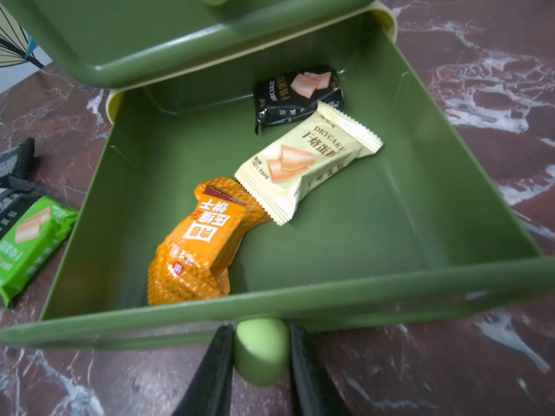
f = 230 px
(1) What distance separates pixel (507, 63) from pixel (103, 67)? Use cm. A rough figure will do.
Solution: About 30 cm.
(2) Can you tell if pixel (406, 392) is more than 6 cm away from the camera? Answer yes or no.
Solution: Yes.
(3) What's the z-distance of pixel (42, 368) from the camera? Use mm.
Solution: About 136 mm.
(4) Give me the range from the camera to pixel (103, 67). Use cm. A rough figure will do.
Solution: About 13 cm.
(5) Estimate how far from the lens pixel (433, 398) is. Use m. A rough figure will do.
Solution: About 0.11 m.
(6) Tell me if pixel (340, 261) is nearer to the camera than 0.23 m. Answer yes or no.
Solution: Yes.
